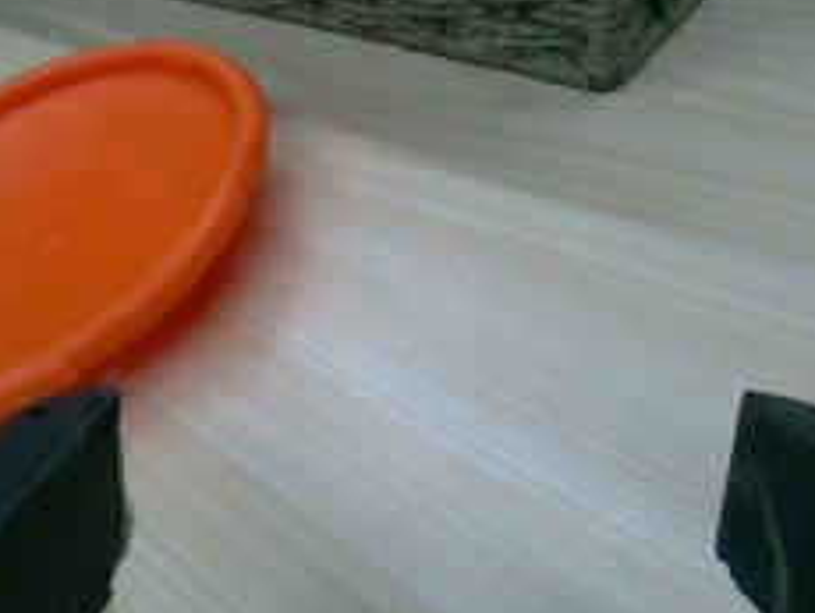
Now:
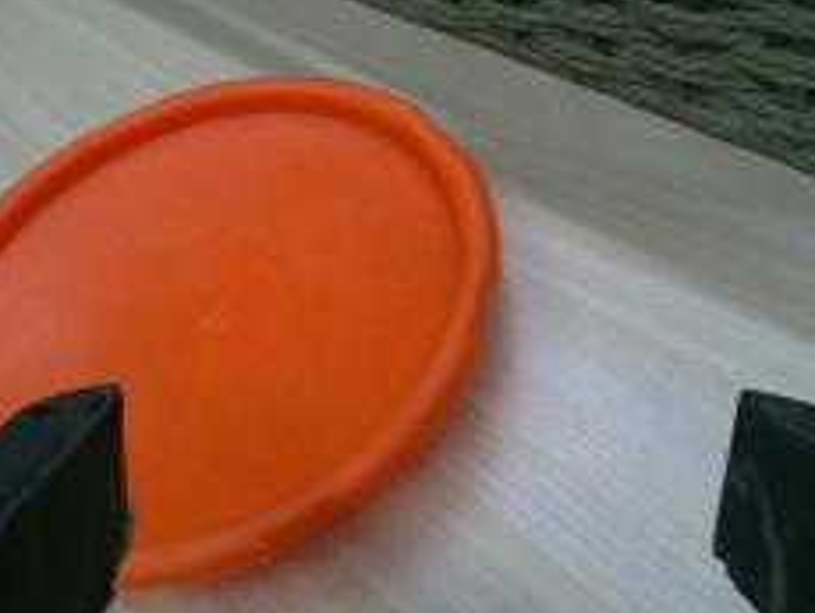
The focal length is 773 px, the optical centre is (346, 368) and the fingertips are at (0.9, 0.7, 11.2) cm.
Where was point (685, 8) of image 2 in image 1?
out of view
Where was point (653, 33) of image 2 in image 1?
out of view
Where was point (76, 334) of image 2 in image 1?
out of view
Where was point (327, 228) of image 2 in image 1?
[146, 157]
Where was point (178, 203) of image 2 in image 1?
[26, 159]
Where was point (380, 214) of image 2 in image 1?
[186, 138]
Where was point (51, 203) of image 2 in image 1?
out of view
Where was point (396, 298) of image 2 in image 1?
[198, 199]
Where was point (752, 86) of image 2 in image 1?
[481, 11]
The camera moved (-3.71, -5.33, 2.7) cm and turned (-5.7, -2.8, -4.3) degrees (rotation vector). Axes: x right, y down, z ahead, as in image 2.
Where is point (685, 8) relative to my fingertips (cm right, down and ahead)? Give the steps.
Same point in image 1: out of view, so can't triangulate
Depth ≈ 17.5 cm
Right of the camera = (x − centre x) × depth ÷ focal length = (685 − 346) × 17.5 ÷ 773 = 7.7 cm
Down from the camera = (y − centre y) × depth ÷ focal length = (8 − 368) × 17.5 ÷ 773 = -8.2 cm
From the fingertips = (right, down, depth) − fingertips = (7.7, -8.2, 17.5) − (0.9, 0.7, 11.2) = (6.8, -8.9, 6.3) cm
Would the fingertips close on that exact spot? no
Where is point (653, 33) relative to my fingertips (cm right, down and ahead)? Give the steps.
Same point in image 1: out of view, so can't triangulate
Depth ≈ 18.7 cm
Right of the camera = (x − centre x) × depth ÷ focal length = (653 − 346) × 18.7 ÷ 773 = 7.4 cm
Down from the camera = (y − centre y) × depth ÷ focal length = (33 − 368) × 18.7 ÷ 773 = -8.1 cm
From the fingertips = (right, down, depth) − fingertips = (7.4, -8.1, 18.7) − (0.9, 0.7, 11.2) = (6.5, -8.8, 7.5) cm
Would the fingertips close on that exact spot? no
